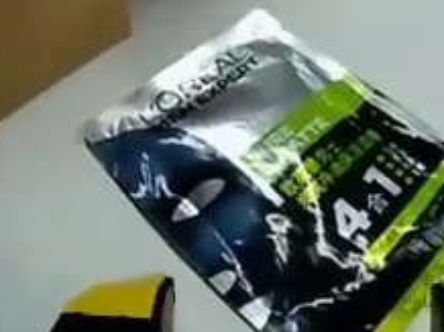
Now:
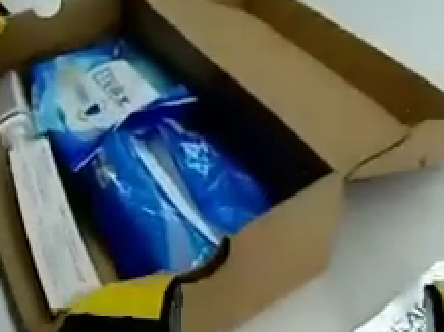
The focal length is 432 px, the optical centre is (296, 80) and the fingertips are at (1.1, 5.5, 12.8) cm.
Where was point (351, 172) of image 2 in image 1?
out of view
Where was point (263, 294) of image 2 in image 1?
[61, 51]
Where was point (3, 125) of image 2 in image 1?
out of view
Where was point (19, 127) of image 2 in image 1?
out of view
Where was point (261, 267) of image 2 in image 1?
out of view
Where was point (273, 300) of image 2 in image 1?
[77, 66]
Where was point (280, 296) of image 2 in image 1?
[84, 62]
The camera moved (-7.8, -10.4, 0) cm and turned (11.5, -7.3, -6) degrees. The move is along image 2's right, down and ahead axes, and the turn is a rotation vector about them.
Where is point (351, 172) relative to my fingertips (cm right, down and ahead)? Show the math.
In image 1: out of view, so can't triangulate
Depth ~ 19.5 cm
Right of the camera = (x - centre x) * depth / focal length = (351 - 296) * 19.5 / 432 = 2.5 cm
Down from the camera = (y - centre y) * depth / focal length = (172 - 80) * 19.5 / 432 = 4.2 cm
Offset = (right, down, depth) - fingertips = (2.5, 4.2, 19.5) - (1.1, 5.5, 12.8) = (1.4, -1.3, 6.7) cm
If I closed now, would that point be between the fingertips? no
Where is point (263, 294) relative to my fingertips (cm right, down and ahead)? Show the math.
In image 1: (61, 51)
Lens distortion: too large to triangulate
Depth ~ 20.5 cm
Right of the camera ~ -1.7 cm
Down from the camera ~ 11.1 cm
Offset = (right, down, depth) - fingertips = (-1.7, 11.1, 20.5) - (1.1, 5.5, 12.8) = (-2.8, 5.6, 7.7) cm
If I closed now, would that point be between the fingertips? no
